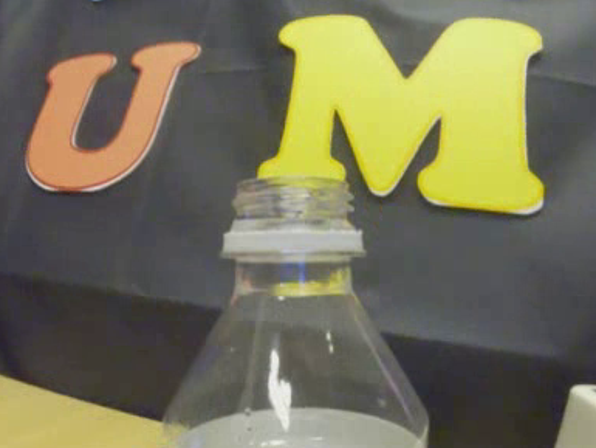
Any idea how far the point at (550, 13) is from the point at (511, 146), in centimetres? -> roughly 27.1 centimetres
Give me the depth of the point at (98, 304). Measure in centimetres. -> roughly 70.3 centimetres
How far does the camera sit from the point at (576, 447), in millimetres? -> roughly 375 millimetres
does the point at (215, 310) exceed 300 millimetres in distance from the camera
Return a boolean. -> true
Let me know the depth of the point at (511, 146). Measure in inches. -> roughly 22.5 inches
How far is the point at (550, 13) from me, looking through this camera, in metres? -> roughly 0.601 metres
